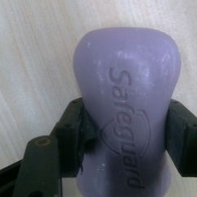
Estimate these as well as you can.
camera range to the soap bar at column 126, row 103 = 74 mm
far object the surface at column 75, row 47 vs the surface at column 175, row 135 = The surface at column 75, row 47
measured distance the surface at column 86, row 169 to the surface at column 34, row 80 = 66 mm
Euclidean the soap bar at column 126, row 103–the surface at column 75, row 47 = 56 mm
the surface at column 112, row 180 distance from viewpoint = 82 mm
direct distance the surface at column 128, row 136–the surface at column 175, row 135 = 21 mm
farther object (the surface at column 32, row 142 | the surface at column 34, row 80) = The surface at column 34, row 80
